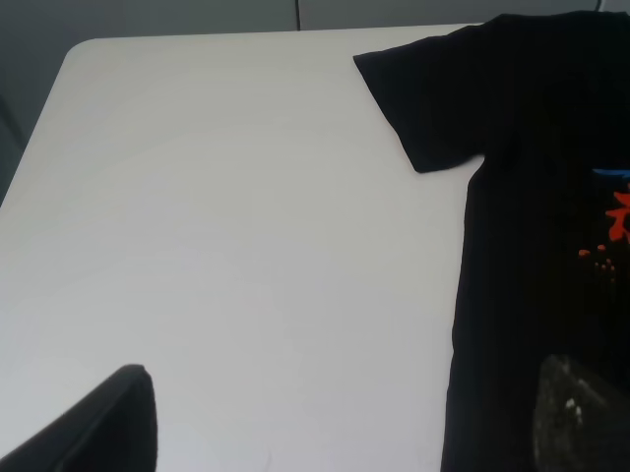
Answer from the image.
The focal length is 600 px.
Q: Along the approach direction, how far must the gripper still advance to reach the shirt at (527, 216) (millimetres)?
A: 335
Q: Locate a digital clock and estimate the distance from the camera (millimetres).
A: not in view
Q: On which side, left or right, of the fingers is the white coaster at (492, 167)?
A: can't see any white coaster
